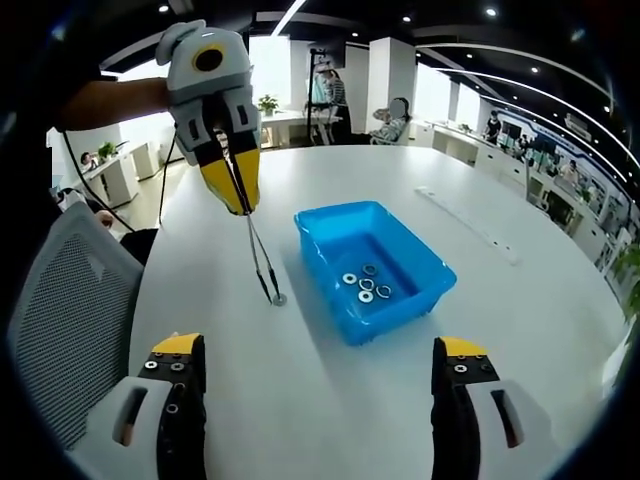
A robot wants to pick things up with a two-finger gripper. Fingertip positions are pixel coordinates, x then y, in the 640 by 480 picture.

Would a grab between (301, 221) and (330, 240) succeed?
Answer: Yes

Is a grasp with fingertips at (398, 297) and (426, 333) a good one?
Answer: Yes

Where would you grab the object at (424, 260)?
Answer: [[301, 290], [344, 277]]

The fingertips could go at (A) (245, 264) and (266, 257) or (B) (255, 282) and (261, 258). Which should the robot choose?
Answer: A

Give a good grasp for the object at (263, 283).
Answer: [[244, 263], [267, 257]]

